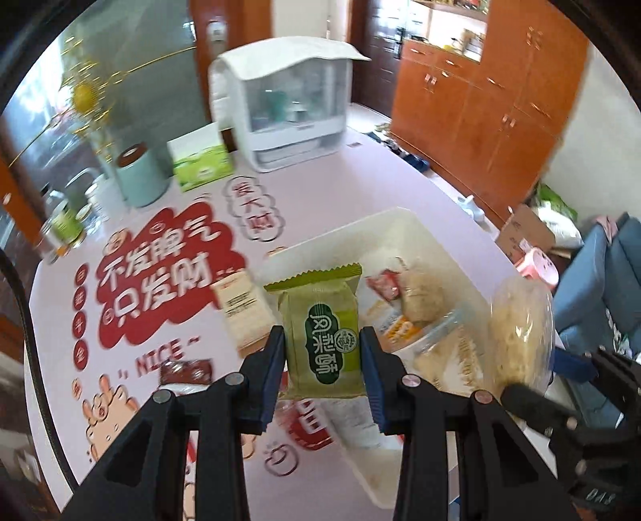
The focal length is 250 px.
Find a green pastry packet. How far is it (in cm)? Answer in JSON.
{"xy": [324, 332], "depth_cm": 11.2}
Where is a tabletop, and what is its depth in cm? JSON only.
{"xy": [360, 160], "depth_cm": 56.7}
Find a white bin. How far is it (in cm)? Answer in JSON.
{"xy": [400, 224], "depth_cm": 36.2}
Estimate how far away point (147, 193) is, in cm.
45.8
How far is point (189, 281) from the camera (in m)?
0.371
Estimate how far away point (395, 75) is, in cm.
196.4
